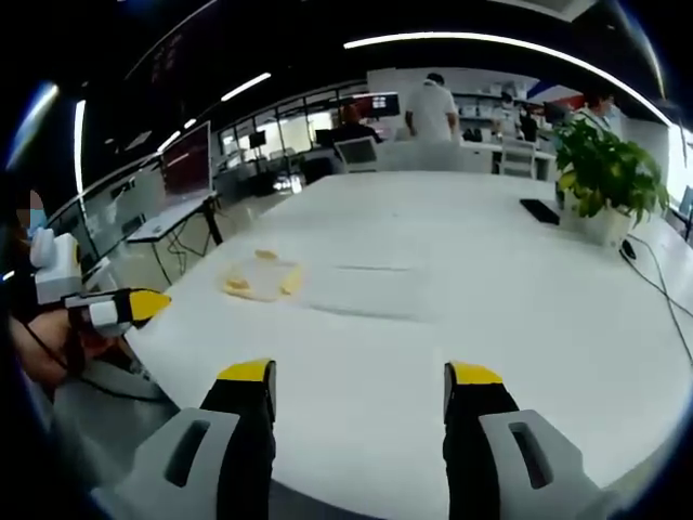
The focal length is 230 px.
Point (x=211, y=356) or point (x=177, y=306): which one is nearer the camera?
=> point (x=211, y=356)
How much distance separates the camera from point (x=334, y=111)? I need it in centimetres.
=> 464.6
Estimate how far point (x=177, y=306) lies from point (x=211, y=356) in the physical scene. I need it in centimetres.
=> 21.8
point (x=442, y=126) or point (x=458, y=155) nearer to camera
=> point (x=458, y=155)
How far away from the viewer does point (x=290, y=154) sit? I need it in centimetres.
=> 482.1
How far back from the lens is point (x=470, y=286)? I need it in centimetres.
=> 32.1
